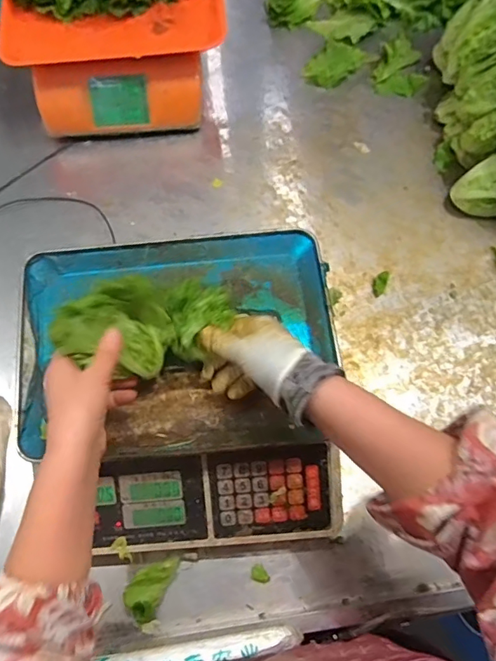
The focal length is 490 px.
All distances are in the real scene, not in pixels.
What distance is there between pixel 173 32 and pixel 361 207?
1.103 ft

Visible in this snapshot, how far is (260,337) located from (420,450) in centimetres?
15.0

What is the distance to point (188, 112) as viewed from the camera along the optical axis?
0.737 m

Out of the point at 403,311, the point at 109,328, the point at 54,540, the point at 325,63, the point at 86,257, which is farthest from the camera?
the point at 325,63

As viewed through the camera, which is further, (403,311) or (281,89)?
(281,89)

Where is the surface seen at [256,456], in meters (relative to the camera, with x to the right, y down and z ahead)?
(0.006, 0.132, 0.498)

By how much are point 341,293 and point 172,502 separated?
34.7 centimetres

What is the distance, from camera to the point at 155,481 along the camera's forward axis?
1.587 feet

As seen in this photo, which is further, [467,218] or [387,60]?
[387,60]

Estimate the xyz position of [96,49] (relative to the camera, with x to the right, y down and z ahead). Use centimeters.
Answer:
(-20.0, -35.9, 64.7)

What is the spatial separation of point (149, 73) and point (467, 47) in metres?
0.409

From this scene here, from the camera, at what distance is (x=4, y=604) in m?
0.277

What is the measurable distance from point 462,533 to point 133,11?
0.709 metres

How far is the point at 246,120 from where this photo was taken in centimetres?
77.2

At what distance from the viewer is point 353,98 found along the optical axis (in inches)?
31.34

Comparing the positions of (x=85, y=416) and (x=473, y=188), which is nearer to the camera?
(x=85, y=416)

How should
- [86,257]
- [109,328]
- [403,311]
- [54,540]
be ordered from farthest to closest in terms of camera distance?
[403,311] > [86,257] > [109,328] > [54,540]

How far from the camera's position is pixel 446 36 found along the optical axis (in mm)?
775

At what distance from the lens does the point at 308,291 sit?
54.8 centimetres

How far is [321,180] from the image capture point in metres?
0.737

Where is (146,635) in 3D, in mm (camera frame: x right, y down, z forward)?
(-108, 325, 477)

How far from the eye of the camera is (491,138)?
0.674 metres

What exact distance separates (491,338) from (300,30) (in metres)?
0.564
